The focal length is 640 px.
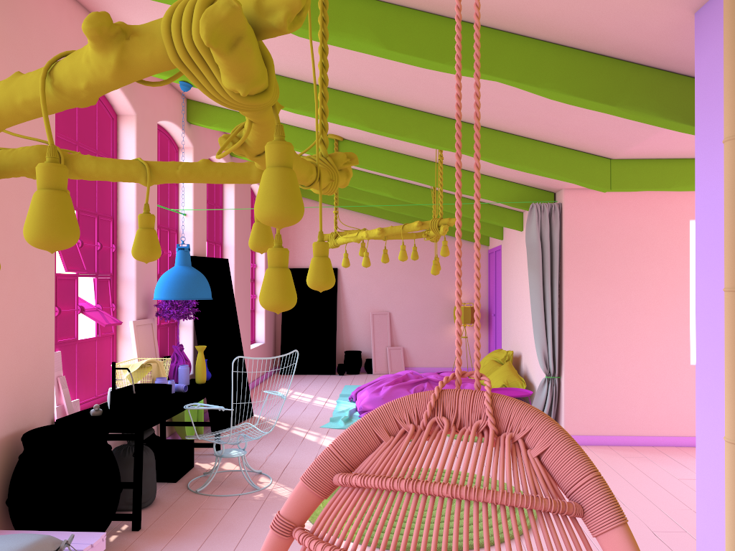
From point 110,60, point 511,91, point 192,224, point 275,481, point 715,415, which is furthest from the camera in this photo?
point 192,224

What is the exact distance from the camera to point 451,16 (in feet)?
11.9

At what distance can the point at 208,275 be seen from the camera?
327 inches

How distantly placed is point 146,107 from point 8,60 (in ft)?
7.68

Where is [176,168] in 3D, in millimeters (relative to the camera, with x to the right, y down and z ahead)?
(-690, -415, 2304)

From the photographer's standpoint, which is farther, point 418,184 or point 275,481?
point 418,184

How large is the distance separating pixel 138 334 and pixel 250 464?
1726 mm

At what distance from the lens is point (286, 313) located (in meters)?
13.3

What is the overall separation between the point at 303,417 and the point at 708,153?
6866 millimetres

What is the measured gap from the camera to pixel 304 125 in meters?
7.60

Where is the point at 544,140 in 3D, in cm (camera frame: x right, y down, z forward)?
(155, -125, 558)

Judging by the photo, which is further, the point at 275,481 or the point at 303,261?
the point at 303,261

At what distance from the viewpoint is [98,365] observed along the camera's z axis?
600cm

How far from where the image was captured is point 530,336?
9.07 meters

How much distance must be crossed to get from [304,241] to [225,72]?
12486mm

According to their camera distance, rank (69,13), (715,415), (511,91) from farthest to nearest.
(69,13)
(511,91)
(715,415)

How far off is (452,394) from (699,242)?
2.15m

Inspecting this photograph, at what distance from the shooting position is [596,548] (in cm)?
440

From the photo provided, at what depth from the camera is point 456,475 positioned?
44.0 inches

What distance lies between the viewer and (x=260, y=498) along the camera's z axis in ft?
17.8

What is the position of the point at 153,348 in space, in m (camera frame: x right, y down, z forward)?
(-2.19, 0.67, 6.52)

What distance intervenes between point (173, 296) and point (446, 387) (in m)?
4.62
